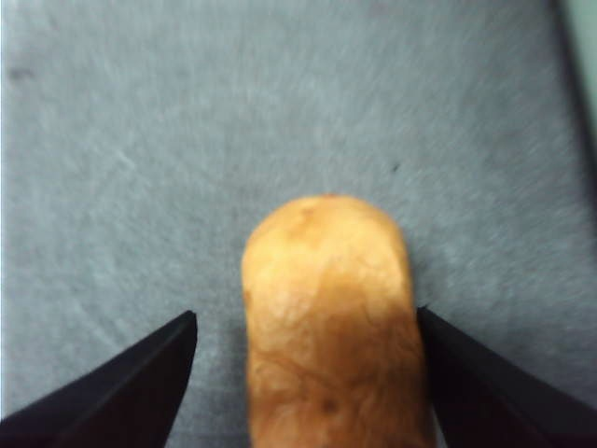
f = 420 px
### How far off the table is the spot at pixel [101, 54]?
Its height is 0.000 metres.

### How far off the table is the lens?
It's 0.152 metres up.

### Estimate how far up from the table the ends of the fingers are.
The drop is 0.026 metres.

